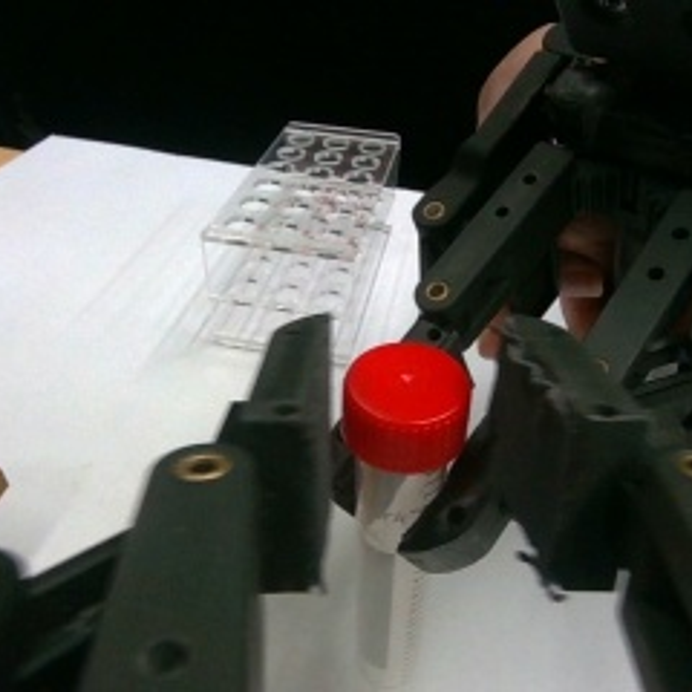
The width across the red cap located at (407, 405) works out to 0.02 m.
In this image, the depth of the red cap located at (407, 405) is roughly 0.10 m.
